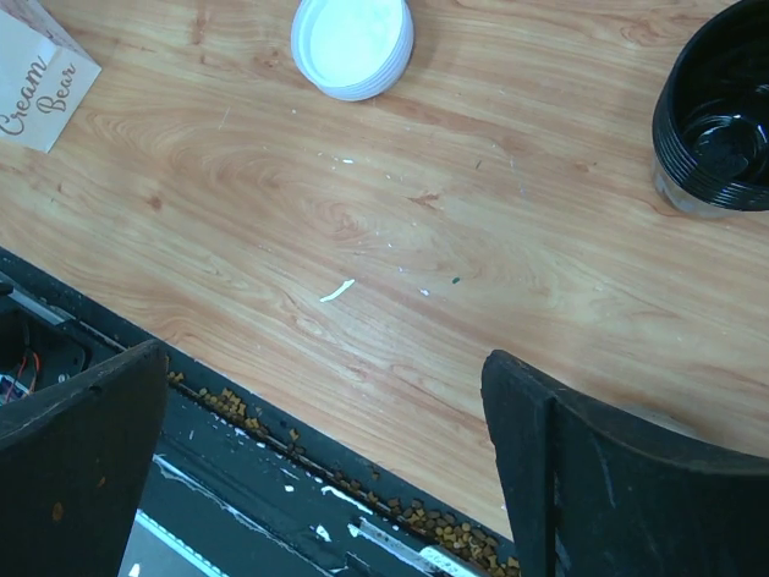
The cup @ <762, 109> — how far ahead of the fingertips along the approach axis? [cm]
17.4 centimeters.
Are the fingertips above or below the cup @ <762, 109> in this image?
Below.
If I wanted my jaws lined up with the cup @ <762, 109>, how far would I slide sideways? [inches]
9.1 inches to the right.
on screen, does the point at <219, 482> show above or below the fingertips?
Below.
